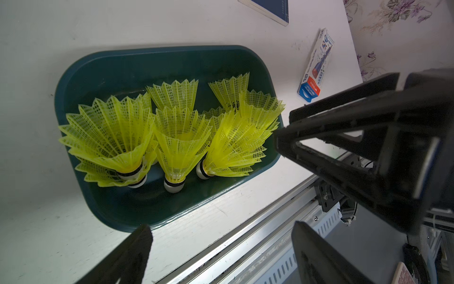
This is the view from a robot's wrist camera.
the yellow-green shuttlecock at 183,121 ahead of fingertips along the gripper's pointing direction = 0.123m
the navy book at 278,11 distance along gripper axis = 0.357m
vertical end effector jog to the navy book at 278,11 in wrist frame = Up 0.165m
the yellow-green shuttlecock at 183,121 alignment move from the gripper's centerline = Left 0.050m; up 0.018m
